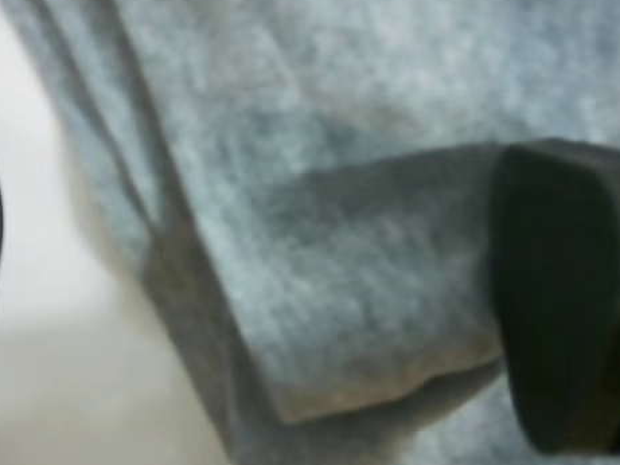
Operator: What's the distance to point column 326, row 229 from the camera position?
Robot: About 13.6 centimeters.
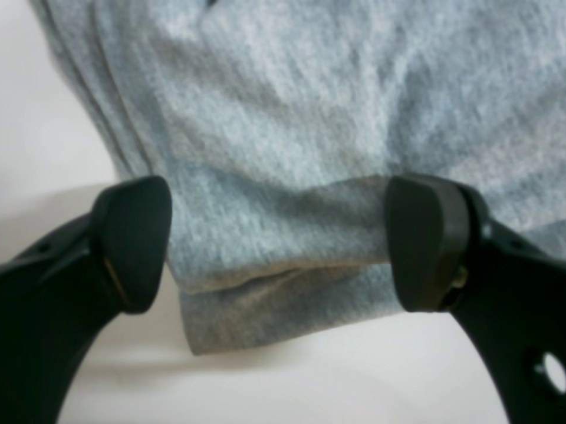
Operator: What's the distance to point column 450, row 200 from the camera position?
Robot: About 7.2 centimeters.
